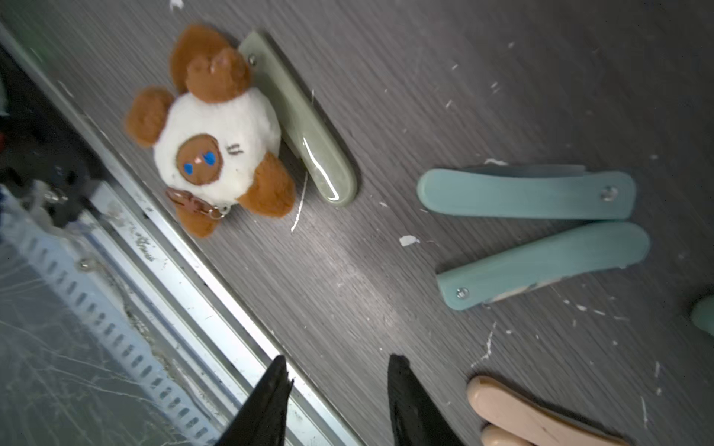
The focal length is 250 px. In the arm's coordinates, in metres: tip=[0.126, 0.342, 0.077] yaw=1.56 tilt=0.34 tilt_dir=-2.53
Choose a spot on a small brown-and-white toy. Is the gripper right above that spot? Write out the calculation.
Small brown-and-white toy: pixel (216, 142)
Where the gripper would land: (368, 287)
Gap right in the image ~ -0.070 m
Gap up in the image ~ 0.080 m
Image right, in the arm's axes = (cos(yaw), sin(yaw)) = (cos(1.56), sin(1.56)) = (0.011, 1.000)
Image up, in the arm's axes = (-sin(yaw), cos(yaw)) = (-1.000, 0.011)
Move = gap right * image right + gap up * image up = -0.070 * (0.011, 1.000) + 0.080 * (-1.000, 0.011) = (-0.081, -0.069) m
Goal = tip + move = (0.126, 0.342) + (-0.081, -0.069) = (0.045, 0.273) m
Length of the move = sqrt((-0.081)**2 + (-0.069)**2) = 0.106 m
Lined up (within 0.02 m)? 0.106 >= 0.02, so no
